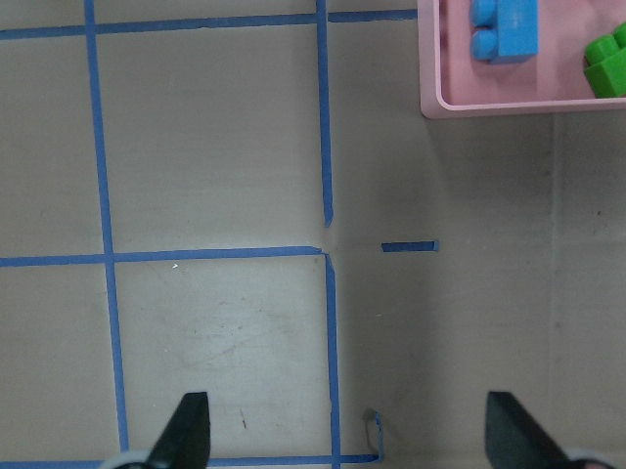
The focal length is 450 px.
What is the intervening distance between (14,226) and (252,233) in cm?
26.1

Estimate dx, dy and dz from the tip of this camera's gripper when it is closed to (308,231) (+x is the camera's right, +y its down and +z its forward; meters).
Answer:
(-0.020, -0.063, 0.328)

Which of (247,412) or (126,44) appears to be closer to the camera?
(126,44)

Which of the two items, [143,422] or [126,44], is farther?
[143,422]

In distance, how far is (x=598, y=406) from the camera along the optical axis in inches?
19.73

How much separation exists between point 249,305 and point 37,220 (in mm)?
249

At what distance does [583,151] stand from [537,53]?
118 millimetres

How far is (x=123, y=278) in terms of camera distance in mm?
497

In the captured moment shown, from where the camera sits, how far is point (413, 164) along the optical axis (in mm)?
479

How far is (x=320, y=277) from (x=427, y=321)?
5.00 inches

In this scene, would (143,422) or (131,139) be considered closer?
(131,139)

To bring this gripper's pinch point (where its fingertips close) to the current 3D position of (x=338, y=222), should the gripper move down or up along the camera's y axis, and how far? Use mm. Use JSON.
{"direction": "up", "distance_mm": 73}

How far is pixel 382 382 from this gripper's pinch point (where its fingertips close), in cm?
36.4

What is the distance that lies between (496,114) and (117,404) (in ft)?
1.695

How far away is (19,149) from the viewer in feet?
1.593

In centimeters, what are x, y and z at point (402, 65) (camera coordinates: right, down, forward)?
(9.0, -17.6, 46.9)

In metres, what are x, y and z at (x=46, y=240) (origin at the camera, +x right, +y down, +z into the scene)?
(-0.294, 0.005, 0.495)

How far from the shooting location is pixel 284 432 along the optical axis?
51.1 cm

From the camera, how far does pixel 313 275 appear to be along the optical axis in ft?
1.617

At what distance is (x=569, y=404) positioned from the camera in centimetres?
50.1

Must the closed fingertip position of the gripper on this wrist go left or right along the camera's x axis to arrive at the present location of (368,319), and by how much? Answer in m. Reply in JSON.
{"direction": "right", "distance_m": 0.045}

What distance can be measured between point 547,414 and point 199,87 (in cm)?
52.0

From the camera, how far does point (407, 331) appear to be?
0.497m

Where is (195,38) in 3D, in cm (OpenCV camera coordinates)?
(-12.5, -20.6, 47.0)

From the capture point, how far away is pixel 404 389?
1.652ft
